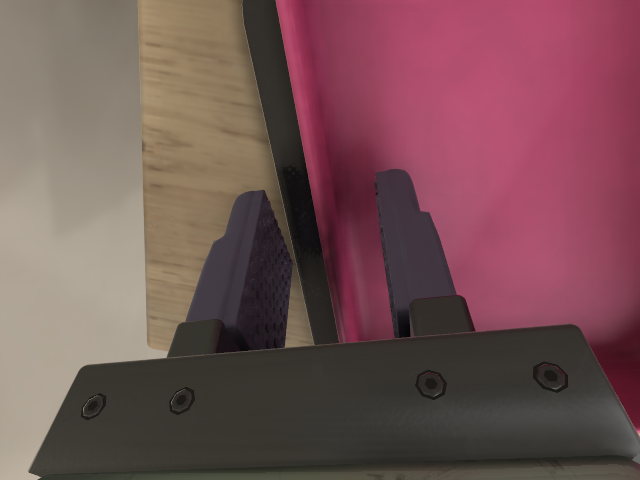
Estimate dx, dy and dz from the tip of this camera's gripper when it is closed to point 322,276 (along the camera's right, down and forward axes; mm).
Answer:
(-2, 22, 32)

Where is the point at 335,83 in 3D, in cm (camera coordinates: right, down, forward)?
(0.6, -5.6, 13.2)

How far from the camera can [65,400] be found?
0.232ft

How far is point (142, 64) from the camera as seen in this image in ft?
0.515

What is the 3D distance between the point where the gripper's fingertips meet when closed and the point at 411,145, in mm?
43

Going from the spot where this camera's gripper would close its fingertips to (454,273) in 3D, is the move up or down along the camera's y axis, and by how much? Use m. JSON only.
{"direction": "down", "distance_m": 0.020}

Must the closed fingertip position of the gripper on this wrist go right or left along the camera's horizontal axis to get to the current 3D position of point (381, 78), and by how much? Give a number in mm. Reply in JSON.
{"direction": "right", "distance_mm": 18}

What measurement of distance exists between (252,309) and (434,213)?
84mm

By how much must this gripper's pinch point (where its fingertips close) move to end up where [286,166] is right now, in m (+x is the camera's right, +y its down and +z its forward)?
(-0.017, -0.023, 0.016)

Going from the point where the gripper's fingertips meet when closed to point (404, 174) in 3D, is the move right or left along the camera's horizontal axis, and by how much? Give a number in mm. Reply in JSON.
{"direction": "right", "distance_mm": 22}

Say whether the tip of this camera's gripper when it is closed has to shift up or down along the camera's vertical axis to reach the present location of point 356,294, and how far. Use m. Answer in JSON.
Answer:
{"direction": "down", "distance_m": 0.030}

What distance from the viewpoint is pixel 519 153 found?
13.4cm

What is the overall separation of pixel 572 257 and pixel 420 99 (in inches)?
3.41

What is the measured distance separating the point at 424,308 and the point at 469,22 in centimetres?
10.1

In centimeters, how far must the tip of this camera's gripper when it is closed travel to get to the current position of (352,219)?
2.0

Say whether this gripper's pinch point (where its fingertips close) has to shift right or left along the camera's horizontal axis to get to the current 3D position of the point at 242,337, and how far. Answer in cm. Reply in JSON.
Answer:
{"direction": "left", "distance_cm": 2.2}

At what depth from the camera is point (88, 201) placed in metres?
0.320

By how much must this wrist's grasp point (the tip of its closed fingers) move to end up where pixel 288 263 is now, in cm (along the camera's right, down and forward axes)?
(-1.5, 1.5, 0.8)

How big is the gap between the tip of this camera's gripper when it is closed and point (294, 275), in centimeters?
6.0

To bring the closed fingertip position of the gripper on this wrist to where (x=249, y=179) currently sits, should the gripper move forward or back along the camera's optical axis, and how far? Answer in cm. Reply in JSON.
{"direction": "forward", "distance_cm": 3.8}
